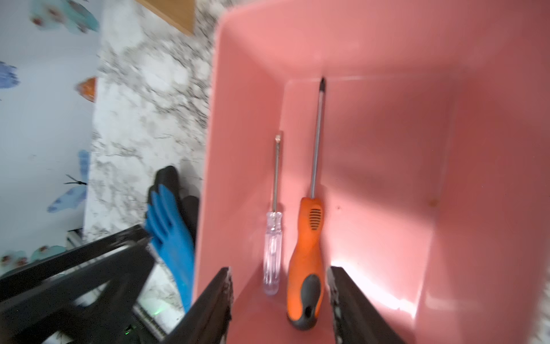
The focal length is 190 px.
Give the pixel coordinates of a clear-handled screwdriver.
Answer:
[272, 253]

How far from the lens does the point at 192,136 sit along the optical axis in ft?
0.81

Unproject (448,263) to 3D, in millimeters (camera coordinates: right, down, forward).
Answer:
(110, 54, 122)

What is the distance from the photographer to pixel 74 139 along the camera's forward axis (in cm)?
40.8

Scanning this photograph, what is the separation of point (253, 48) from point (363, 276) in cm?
18.4

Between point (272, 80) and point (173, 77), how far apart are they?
6.73 inches

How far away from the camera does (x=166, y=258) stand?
0.24 meters

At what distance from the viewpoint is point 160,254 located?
9.63 inches

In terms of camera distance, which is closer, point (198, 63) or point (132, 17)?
point (198, 63)

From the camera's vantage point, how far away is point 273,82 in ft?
0.54

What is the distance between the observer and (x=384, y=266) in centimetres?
15.2

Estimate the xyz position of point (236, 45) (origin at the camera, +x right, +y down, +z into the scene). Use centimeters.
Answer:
(-2.5, -7.4, 12.2)

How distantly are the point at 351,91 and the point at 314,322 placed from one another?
177mm

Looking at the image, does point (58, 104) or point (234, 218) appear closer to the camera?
point (234, 218)

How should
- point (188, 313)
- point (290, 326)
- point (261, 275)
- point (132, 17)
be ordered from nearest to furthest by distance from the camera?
point (188, 313) < point (290, 326) < point (261, 275) < point (132, 17)

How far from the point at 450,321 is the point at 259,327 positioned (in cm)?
13.8

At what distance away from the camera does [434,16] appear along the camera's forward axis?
0.303 ft

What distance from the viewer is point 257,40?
12.8 cm
